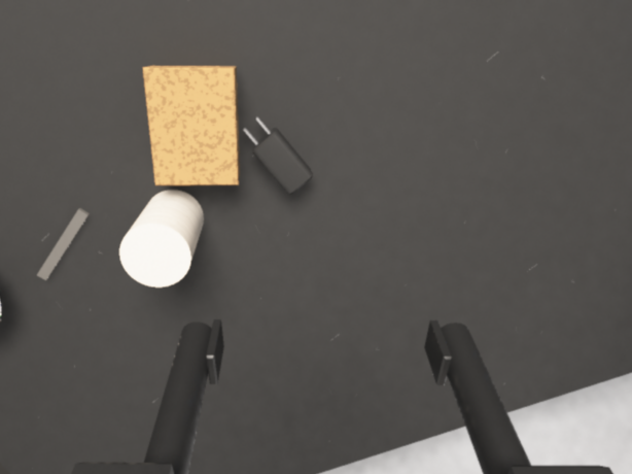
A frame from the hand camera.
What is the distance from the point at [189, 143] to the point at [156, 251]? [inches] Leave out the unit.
3.3
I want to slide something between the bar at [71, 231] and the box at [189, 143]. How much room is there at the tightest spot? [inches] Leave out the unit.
2.9
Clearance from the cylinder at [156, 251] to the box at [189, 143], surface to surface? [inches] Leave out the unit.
0.5
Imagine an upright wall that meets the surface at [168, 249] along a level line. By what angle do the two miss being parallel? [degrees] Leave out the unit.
90
